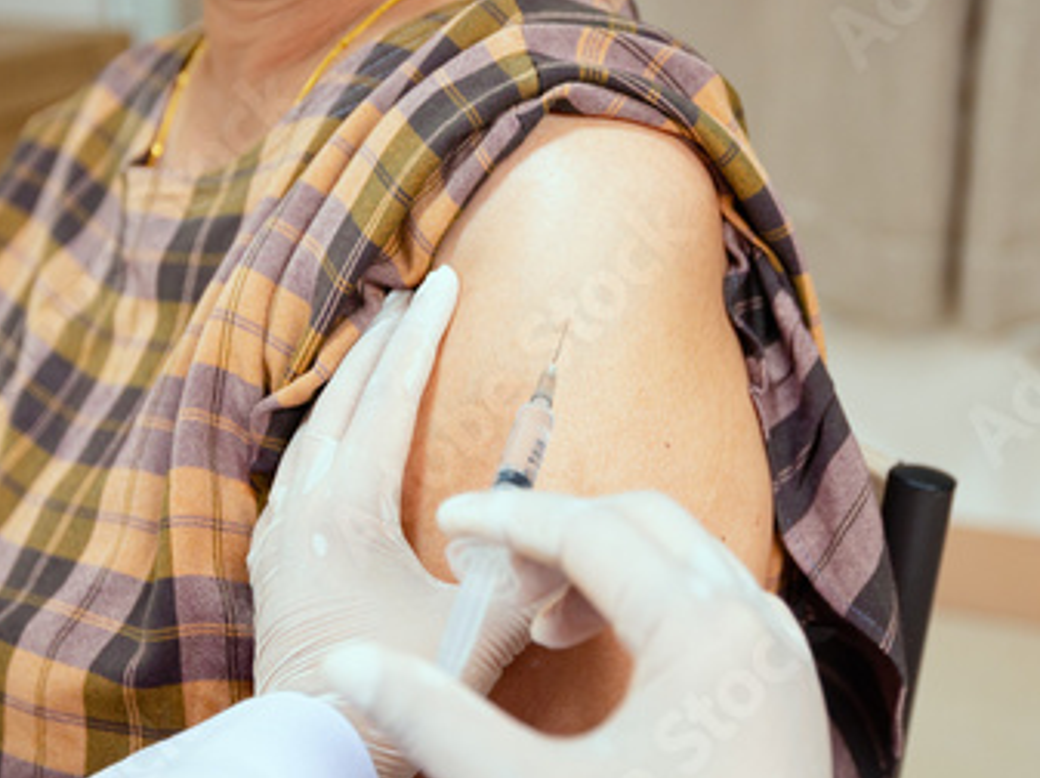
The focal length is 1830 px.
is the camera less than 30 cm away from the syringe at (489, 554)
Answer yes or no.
no
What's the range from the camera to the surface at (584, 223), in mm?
Somewhere near 632 mm.
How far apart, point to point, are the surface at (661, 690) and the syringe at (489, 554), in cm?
Around 8.1 cm, point to point.
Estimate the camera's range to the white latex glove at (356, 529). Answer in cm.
Somewhere near 62.2 cm.
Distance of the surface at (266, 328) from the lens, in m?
Maybe 0.669 m.
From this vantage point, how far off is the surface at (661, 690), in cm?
50.6 cm, roughly.
